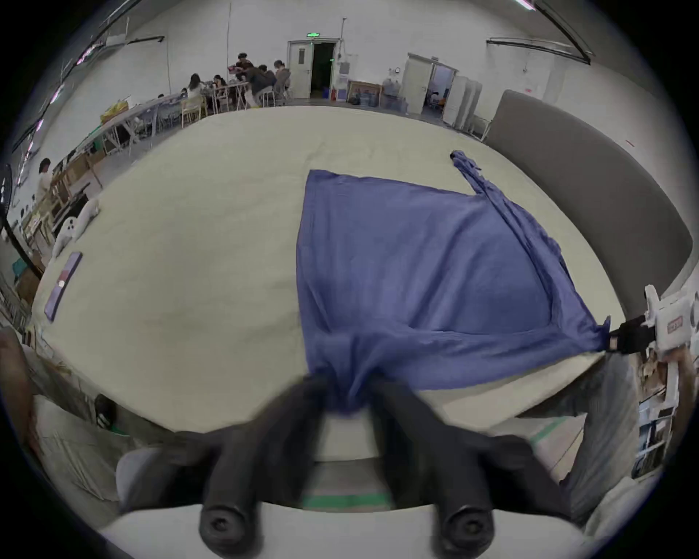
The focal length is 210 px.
How far away does pixel <418, 125> sit from the point where this was shot in meters?
0.890
Tell me the distance between pixel <422, 252> and pixel <312, 218>. Report lengths in meters.
0.152
What's the distance from my viewpoint to pixel <289, 226> in meters?
0.256
how far past pixel <422, 252> is pixel <465, 146>, depth-wise
Report lengths in meters.
0.526
Compute the depth of pixel <294, 322> in camera coordinates. Report lengths in meters.
0.185
Next, the distance between pixel <465, 146> and pixel <294, 322>. Report lengths in meters.
1.124
